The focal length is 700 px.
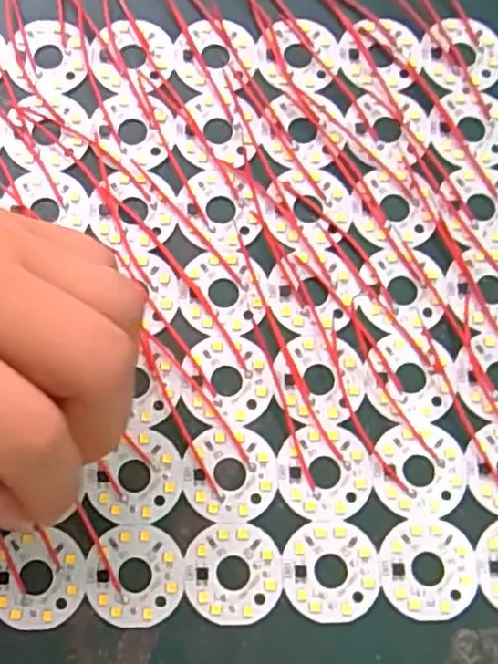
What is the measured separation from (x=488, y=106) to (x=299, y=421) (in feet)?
0.452

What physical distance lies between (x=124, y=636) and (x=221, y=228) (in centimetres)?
13.8

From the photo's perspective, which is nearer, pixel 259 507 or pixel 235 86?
pixel 259 507

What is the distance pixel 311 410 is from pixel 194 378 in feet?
0.132

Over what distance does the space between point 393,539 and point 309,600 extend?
33mm

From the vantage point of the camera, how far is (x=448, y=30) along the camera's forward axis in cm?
28.0

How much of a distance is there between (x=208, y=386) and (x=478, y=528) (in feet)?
0.321

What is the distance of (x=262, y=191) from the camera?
253 mm

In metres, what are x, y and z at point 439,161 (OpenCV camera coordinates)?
(0.067, -0.060, 0.265)

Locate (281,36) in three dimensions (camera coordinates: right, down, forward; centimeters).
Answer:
(1.1, -11.0, 27.2)

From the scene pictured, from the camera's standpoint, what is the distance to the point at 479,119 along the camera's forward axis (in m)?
0.272

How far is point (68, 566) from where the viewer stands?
0.211 meters

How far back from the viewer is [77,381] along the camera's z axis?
0.538 feet

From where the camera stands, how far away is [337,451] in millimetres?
232

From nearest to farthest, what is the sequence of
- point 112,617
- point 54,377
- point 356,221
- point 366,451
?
point 54,377, point 112,617, point 366,451, point 356,221

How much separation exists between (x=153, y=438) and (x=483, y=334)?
11.7cm

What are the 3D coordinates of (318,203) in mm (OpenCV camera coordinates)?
(24, -45, 255)

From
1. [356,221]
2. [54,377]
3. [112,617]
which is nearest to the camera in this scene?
[54,377]

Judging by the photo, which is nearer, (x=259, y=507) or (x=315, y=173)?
(x=259, y=507)

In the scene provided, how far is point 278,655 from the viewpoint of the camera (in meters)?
0.212

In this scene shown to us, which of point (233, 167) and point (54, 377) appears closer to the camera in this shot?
point (54, 377)

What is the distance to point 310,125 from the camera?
263 millimetres

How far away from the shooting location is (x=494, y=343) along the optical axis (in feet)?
0.813
